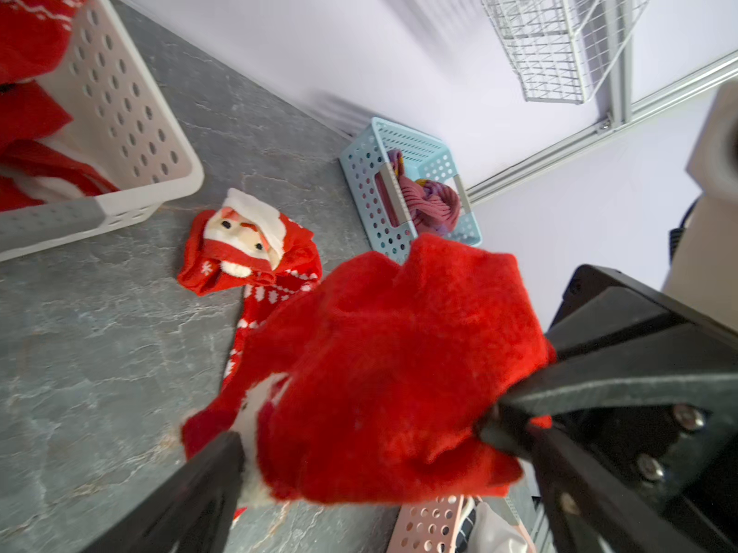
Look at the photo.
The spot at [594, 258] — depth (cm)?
It's 68.1 cm away.

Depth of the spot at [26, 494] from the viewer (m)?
About 0.175 m.

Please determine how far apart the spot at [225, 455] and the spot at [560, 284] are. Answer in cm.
80.3 cm or so.

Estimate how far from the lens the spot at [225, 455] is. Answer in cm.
About 9.0 cm.

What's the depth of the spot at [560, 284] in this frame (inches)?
It's about 28.4 in away.

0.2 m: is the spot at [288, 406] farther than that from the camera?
No

